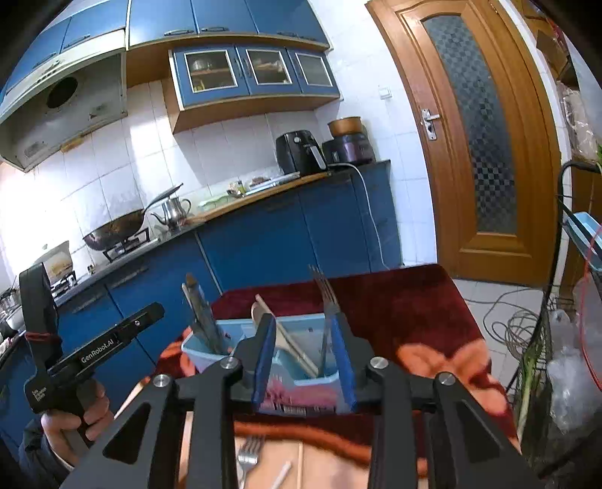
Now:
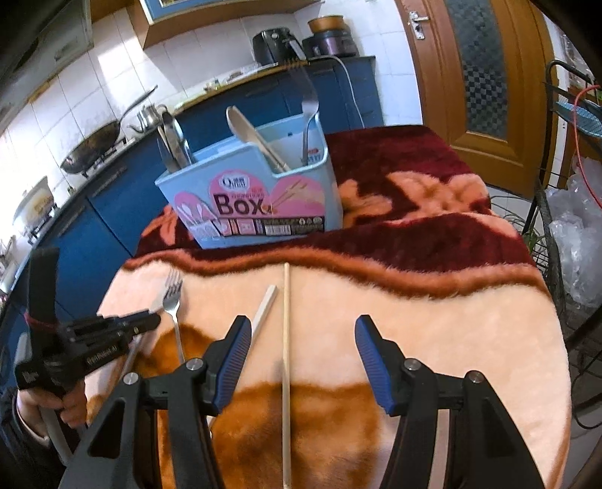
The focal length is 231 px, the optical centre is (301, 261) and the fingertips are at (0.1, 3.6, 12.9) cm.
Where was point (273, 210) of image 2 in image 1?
[292, 401]
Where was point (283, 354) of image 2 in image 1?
out of view
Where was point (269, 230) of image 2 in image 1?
[287, 410]
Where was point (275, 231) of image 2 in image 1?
[292, 412]
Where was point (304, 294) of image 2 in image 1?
[314, 470]
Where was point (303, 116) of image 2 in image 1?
[324, 318]
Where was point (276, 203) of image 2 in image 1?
[295, 398]
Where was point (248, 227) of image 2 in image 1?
[268, 405]
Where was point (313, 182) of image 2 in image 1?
[328, 389]
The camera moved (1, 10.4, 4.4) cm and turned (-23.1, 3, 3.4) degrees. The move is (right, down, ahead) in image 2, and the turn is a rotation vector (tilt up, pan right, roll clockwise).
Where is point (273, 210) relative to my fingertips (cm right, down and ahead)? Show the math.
In image 1: (292, 401)
Lens distortion: too large to triangulate
Depth ≈ 21.6 cm
Right of the camera ≈ -2.7 cm
Down from the camera ≈ -4.9 cm
From the fingertips = (right, down, depth) - fingertips = (-2.7, -4.9, 21.6) - (0.1, 3.6, 12.9) = (-2.8, -8.5, 8.7) cm
Between the fingers? no
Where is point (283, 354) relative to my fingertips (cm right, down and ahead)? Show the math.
In image 1: out of view, so can't triangulate
Depth ≈ 15.2 cm
Right of the camera ≈ -1.3 cm
Down from the camera ≈ 6.5 cm
From the fingertips = (right, down, depth) - fingertips = (-1.3, 6.5, 15.2) - (0.1, 3.6, 12.9) = (-1.4, 2.9, 2.3) cm
Between the fingers? no
